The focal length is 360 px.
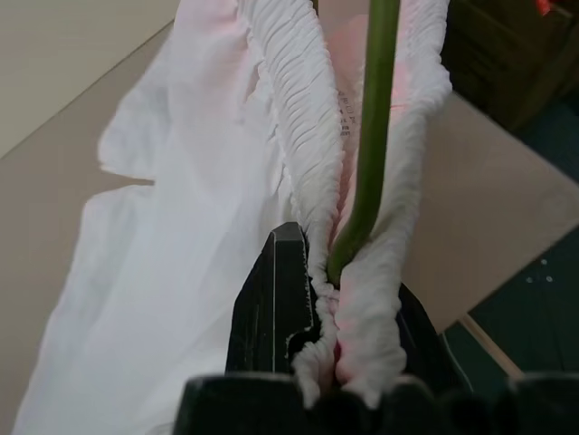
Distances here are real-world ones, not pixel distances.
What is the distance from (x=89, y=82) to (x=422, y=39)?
0.435 meters

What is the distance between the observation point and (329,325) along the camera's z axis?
6.2 centimetres

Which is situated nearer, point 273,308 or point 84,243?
point 273,308

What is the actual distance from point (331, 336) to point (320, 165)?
0.040 m

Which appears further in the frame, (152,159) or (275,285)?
(152,159)

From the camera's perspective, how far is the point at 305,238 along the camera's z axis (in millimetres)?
75

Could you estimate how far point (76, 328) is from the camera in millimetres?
268

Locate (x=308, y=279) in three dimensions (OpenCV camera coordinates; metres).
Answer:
(0.004, 0.012, 0.067)

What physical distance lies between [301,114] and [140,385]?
0.706 feet

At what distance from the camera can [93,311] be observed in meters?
0.272

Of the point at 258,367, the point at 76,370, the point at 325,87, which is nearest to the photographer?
the point at 258,367

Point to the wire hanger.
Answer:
(366, 146)

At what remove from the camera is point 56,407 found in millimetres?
247

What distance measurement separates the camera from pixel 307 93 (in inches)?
3.79

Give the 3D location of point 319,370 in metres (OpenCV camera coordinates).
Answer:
(0.006, 0.026, 0.060)

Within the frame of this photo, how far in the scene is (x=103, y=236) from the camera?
0.295 m

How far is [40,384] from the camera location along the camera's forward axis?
26.0 cm

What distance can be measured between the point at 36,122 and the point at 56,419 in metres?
0.325
